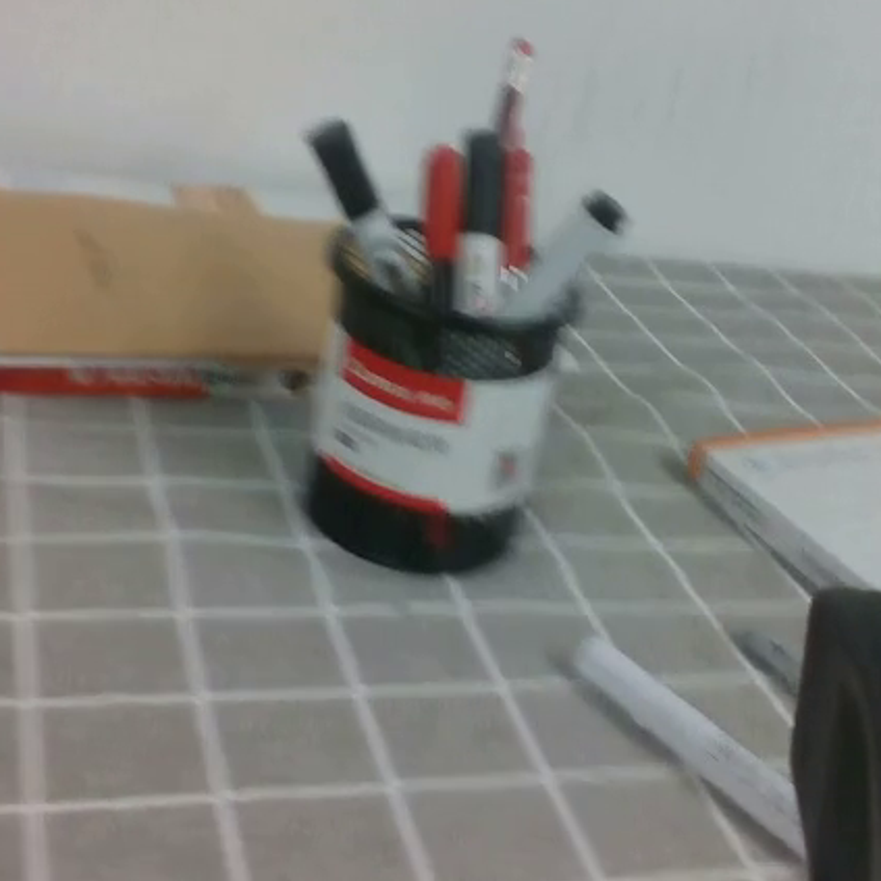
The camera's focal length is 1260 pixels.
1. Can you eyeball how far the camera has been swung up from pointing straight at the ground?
approximately 61°
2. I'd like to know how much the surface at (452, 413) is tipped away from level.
approximately 89°
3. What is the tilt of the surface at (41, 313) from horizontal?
approximately 3°
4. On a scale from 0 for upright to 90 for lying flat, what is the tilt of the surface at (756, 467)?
approximately 88°
